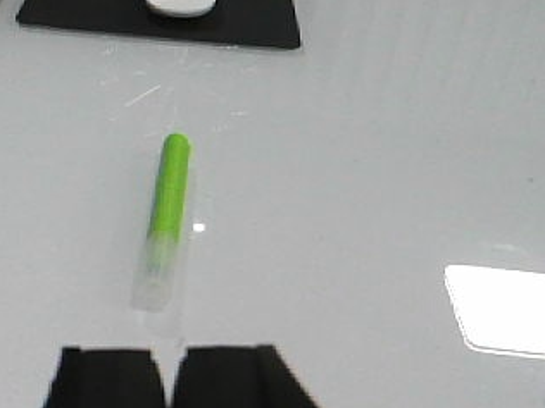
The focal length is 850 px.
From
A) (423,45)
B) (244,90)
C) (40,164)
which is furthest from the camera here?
(423,45)

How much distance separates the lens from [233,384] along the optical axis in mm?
108

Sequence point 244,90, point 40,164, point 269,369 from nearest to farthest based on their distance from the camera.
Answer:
point 269,369 → point 40,164 → point 244,90

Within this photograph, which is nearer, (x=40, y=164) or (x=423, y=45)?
(x=40, y=164)

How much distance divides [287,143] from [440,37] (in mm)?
231

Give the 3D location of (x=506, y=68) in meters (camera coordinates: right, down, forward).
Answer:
(0.166, -0.099, 0.643)

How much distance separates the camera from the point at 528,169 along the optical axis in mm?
516

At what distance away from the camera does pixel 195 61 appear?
0.58 metres

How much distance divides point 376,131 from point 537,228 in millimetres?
113

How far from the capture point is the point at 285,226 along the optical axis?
0.43m

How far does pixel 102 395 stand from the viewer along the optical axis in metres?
0.10

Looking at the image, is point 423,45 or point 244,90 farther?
point 423,45

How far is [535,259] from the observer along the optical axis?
44.0cm

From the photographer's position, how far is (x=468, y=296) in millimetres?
406

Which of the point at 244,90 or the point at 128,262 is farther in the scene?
the point at 244,90

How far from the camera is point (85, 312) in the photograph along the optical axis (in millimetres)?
354

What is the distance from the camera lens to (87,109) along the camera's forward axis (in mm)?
502

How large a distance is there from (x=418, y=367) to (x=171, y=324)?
10.2 cm

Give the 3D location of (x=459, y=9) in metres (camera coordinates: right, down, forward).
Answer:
(0.154, -0.163, 0.735)

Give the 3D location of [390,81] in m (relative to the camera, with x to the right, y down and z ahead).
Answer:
(0.080, -0.084, 0.596)

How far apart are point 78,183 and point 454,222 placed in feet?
0.64

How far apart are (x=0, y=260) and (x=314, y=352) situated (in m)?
0.14

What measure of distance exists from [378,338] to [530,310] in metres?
0.08
